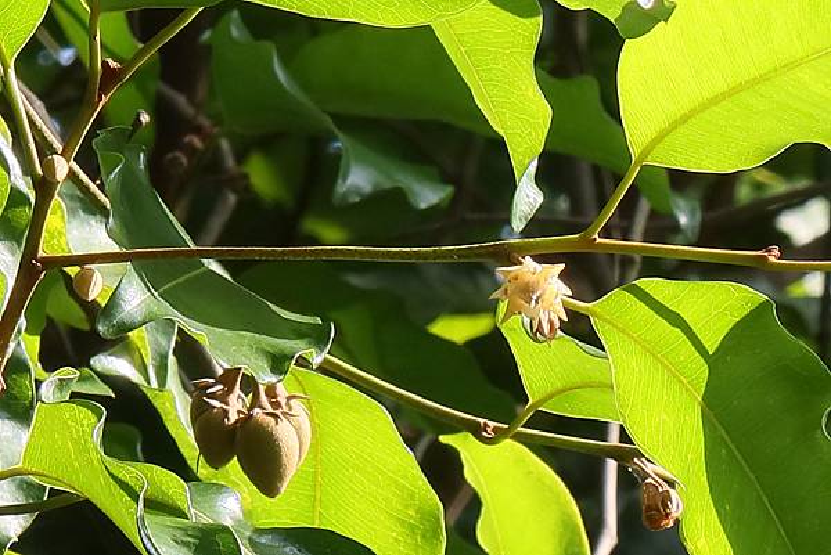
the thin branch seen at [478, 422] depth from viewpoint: 448 mm
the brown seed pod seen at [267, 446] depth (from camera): 412 mm
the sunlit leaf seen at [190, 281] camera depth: 395 mm
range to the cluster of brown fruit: 414 mm
